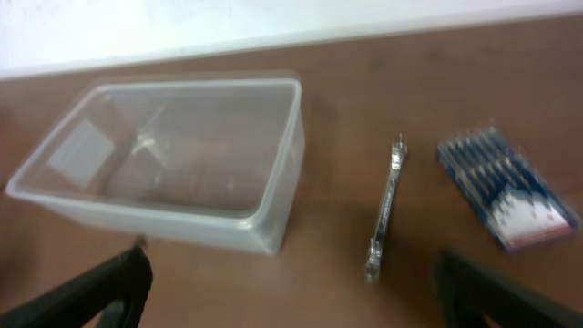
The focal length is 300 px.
How far is the container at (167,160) laterally from where the fingertips are?
=> left by 183mm
Along the tool's pointing axis, how far past the tip is the container?
=> 326mm
